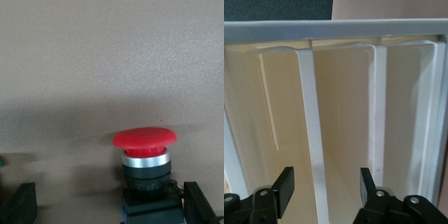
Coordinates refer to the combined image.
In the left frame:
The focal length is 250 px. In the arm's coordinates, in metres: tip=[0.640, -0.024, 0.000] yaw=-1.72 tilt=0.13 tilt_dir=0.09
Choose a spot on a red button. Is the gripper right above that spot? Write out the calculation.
Red button: pixel (145, 140)
Where the gripper would land: (111, 181)
Offset right in the picture ≈ 0.023 m
Offset up in the picture ≈ 0.032 m
Picture right, in the arm's axes = (cos(yaw), sin(yaw)) = (cos(-1.72), sin(-1.72)) = (-0.149, -0.989)
Picture up, in the arm's axes = (-sin(yaw), cos(yaw)) = (0.989, -0.149)
Move = offset right × picture right + offset up × picture up = 0.023 × (-0.149, -0.989) + 0.032 × (0.989, -0.149) = (0.028, -0.028) m
New position = tip + move = (0.640, -0.024) + (0.028, -0.028) = (0.668, -0.052) m
Distance to move = √(0.028² + (-0.028)²) = 0.040 m
Lined up (within 0.02 m)? 0.040 ≥ 0.02, so no
